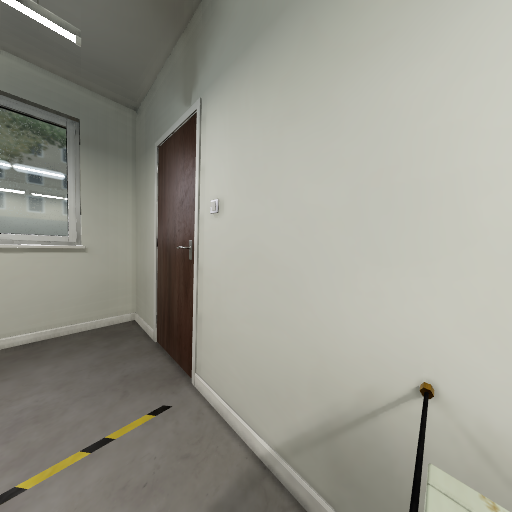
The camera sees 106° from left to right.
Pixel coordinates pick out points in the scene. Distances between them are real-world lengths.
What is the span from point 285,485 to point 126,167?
315.7 centimetres

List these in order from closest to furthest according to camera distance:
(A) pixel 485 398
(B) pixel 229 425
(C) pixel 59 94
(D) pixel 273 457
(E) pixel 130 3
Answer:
(A) pixel 485 398, (D) pixel 273 457, (B) pixel 229 425, (E) pixel 130 3, (C) pixel 59 94

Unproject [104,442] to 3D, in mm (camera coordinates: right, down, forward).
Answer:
(-792, 974, 994)

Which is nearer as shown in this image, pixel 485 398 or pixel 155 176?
pixel 485 398

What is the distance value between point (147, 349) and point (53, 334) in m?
1.095

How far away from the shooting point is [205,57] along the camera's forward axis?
1.265 metres

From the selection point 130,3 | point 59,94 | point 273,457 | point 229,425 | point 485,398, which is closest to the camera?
point 485,398

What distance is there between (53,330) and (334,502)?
2.766 metres

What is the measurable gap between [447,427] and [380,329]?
0.849 feet

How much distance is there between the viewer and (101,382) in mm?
1411

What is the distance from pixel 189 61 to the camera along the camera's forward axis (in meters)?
1.420

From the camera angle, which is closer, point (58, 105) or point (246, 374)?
point (246, 374)

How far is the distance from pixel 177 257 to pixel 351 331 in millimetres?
1411

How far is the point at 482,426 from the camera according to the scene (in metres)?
0.448

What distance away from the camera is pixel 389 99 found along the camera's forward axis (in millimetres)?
565

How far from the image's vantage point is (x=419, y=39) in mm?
517

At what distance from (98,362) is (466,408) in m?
2.276

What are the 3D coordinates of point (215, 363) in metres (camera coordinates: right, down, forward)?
(-0.263, 0.697, 1.233)

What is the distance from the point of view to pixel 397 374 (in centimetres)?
56.1

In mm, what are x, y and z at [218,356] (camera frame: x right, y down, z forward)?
(-238, 638, 1208)

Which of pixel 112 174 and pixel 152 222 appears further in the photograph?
pixel 112 174

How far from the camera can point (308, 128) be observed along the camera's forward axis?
75.0 cm

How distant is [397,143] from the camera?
55.3 cm
